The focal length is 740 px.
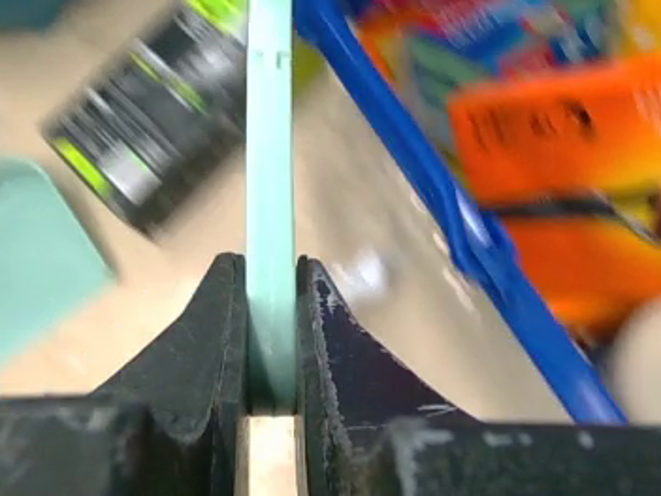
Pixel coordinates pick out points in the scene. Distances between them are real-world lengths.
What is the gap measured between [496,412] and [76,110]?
1.094ft

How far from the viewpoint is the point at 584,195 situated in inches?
12.74

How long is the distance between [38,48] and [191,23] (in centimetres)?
17.2

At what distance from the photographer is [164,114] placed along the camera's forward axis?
1.578ft

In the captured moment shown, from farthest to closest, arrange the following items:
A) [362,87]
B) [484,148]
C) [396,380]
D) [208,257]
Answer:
[208,257] → [484,148] → [362,87] → [396,380]

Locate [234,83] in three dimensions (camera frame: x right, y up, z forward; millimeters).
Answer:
(-63, 108, 478)

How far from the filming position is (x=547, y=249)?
13.63 inches

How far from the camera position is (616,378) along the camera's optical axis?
32.8cm

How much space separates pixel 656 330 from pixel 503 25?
161 mm

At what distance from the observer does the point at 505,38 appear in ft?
1.19

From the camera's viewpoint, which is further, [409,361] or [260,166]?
[409,361]

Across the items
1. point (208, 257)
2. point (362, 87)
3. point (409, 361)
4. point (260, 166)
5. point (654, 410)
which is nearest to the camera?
point (260, 166)

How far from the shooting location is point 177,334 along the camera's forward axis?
10.3cm

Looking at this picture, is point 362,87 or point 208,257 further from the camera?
point 208,257

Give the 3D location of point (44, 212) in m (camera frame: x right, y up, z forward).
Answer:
(-0.213, 0.026, 0.537)

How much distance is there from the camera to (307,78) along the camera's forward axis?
0.52m

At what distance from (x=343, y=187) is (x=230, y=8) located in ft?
0.48

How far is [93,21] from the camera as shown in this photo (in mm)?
589

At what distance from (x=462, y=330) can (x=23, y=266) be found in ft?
1.02

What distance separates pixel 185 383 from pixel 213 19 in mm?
451

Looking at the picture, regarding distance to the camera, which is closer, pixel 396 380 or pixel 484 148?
pixel 396 380

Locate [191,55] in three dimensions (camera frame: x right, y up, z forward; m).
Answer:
(-0.095, 0.131, 0.492)

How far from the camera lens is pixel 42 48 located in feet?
1.94
